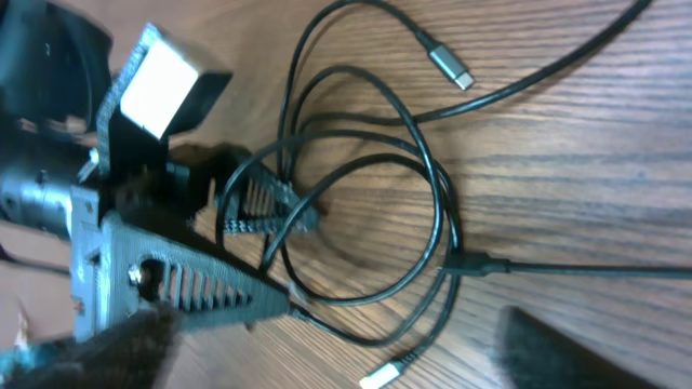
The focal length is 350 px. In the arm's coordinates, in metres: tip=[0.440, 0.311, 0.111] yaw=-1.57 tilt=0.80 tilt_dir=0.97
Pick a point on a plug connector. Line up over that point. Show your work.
Plug connector: at (450, 65)
Where the gripper would land: (475, 264)
Offset right in the picture ≈ -0.018 m
Offset up in the picture ≈ 0.104 m
Picture right, in the arm's axes = (cos(yaw), sin(yaw)) = (cos(-1.57), sin(-1.57)) = (0.001, -1.000)
Picture up, in the arm's axes = (-sin(yaw), cos(yaw)) = (1.000, 0.001)
Move = offset right × picture right + offset up × picture up = -0.018 × (0.001, -1.000) + 0.104 × (1.000, 0.001) = (0.104, 0.018) m
Goal = tip + move = (0.440, 0.311) + (0.104, 0.018) = (0.544, 0.329) m
Length of the move = √(0.104² + 0.018²) = 0.106 m
Lined up before moving (within 0.02 m)? 0.106 ≥ 0.02, so no
